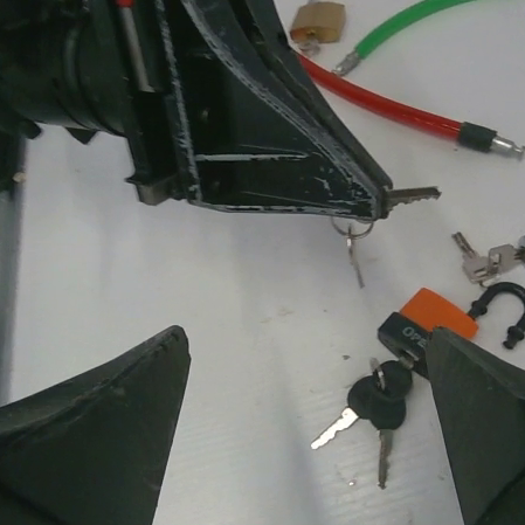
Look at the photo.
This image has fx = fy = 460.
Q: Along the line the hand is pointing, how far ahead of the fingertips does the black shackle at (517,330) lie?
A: 0.067m
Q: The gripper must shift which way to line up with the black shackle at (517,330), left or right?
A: Right
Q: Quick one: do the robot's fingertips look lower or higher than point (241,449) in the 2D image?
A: Higher
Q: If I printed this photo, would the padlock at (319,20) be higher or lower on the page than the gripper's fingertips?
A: Higher
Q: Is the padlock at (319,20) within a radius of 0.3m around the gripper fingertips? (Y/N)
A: N
